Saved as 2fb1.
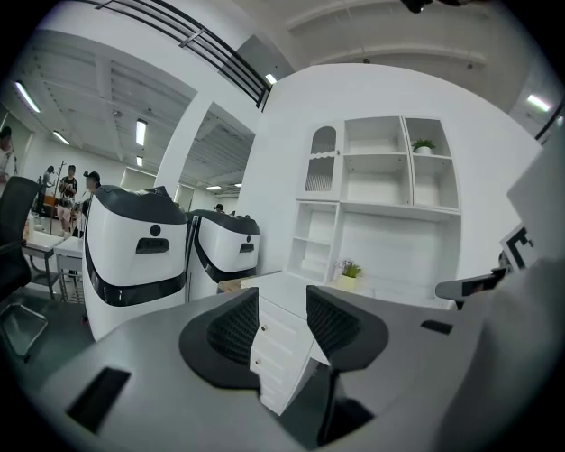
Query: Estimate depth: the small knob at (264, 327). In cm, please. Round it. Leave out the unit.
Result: 49
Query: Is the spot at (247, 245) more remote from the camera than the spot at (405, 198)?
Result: Yes.
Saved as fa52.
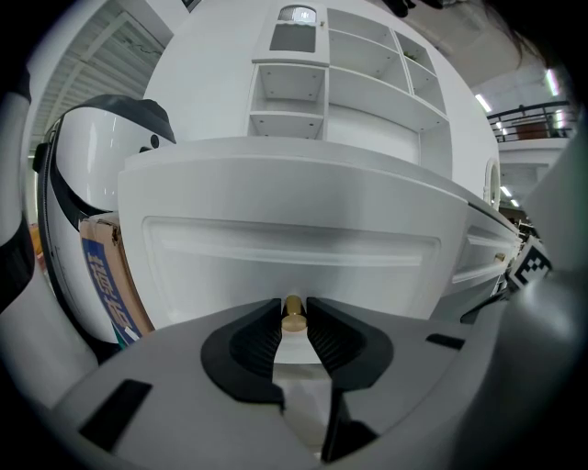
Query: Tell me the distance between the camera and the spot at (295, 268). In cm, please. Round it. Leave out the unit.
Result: 12
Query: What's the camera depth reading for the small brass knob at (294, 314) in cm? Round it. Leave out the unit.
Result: 10
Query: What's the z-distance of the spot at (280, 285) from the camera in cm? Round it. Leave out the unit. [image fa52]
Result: 12
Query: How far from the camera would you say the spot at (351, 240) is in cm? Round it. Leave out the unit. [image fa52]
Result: 12
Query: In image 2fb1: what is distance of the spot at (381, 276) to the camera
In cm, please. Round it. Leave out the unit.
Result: 75
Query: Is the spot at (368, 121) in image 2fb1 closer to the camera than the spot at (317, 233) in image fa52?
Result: No.
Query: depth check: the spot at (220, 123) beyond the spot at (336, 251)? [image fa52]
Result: Yes.
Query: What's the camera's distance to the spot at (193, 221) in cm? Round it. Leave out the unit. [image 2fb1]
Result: 94
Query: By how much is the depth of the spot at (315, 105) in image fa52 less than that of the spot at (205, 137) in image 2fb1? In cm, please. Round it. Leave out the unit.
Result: 164
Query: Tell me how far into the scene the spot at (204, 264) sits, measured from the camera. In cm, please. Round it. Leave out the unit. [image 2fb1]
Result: 83
